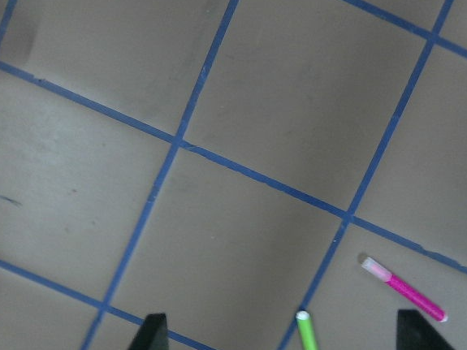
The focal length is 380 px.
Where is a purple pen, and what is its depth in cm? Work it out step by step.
Position in the image: (386, 276)
Endpoints: (358, 256), (446, 319)
Size in the image = sqrt((446 - 358)**2 + (319 - 256)**2) = 108 px
True size ~ 14.6 cm
Depth = focal length * true size / size in the image = 380 * 14.6 / 108 = 51.4 cm
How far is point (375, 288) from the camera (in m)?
0.497
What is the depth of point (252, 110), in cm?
46.6
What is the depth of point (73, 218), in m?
0.484
